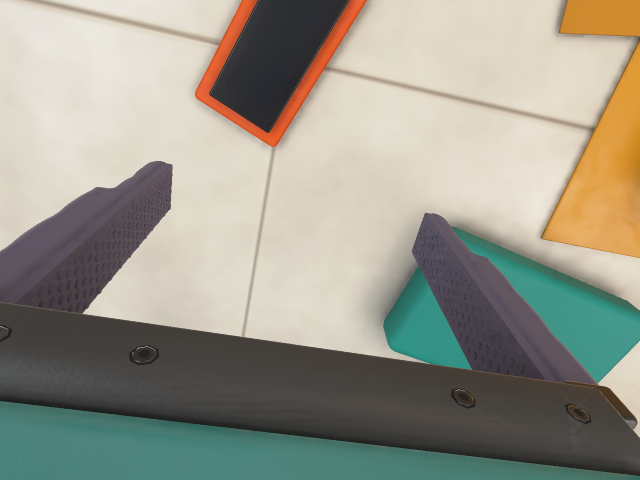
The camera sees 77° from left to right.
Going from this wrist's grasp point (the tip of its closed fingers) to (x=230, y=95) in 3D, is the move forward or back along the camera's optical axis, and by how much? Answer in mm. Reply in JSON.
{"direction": "forward", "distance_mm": 145}

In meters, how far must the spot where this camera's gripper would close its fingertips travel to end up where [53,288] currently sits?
0.123

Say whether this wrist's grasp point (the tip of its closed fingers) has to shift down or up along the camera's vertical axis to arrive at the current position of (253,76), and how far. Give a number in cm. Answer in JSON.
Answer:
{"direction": "up", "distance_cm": 12.6}

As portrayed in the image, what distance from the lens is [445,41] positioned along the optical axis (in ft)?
1.156

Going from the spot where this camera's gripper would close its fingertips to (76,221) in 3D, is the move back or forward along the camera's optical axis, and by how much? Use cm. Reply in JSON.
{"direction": "back", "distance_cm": 8.3}

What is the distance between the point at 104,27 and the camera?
0.341 meters

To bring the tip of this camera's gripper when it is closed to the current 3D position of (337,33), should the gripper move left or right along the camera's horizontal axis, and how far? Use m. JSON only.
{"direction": "right", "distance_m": 0.026}

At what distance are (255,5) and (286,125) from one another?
0.323 feet

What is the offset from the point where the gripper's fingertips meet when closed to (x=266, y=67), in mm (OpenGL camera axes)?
(-35, 133, -136)

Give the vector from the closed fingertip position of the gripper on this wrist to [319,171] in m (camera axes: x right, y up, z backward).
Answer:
(0.010, 0.053, -0.193)

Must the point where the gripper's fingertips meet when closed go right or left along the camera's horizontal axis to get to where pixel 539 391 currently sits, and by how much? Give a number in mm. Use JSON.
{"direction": "right", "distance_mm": 56}

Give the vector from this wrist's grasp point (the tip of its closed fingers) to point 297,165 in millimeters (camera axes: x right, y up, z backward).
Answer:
(-12, 59, -190)

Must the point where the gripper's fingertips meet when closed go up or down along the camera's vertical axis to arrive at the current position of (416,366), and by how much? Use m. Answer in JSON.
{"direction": "down", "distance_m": 0.041}

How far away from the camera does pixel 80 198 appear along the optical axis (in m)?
0.140

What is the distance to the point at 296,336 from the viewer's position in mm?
491

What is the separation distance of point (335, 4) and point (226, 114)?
0.131 m

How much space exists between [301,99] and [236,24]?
8.0cm

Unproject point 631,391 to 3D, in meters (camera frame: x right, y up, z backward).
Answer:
(0.426, -0.207, -0.547)

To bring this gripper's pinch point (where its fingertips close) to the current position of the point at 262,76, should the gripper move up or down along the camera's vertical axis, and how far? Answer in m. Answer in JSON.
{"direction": "up", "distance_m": 0.126}

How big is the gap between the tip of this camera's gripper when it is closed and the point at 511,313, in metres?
0.113
